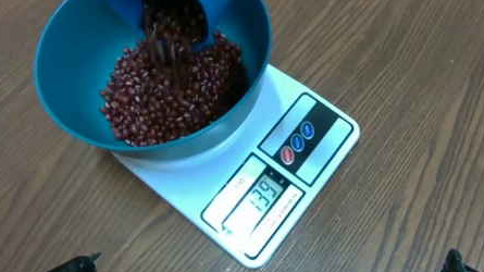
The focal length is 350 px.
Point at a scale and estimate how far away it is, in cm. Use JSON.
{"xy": [243, 188], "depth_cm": 28.3}
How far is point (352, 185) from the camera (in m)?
0.30
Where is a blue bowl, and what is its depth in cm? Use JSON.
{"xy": [88, 35], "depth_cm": 28.2}
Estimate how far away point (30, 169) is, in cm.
32.3
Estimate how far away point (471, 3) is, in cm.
36.9
